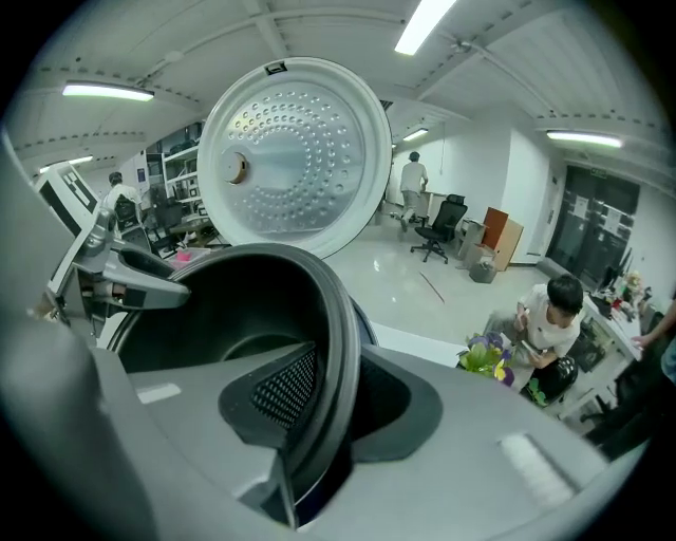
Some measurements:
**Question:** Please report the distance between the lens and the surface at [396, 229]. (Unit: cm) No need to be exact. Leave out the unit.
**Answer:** 349

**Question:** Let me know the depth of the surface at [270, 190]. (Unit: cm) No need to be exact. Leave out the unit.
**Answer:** 18

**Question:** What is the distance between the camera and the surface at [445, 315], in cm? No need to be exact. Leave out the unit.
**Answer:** 137

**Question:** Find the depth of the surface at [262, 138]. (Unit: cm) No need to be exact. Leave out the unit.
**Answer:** 16

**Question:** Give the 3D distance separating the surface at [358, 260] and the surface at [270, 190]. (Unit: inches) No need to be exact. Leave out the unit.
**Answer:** 86

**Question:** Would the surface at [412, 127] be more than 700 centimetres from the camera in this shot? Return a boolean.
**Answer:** False

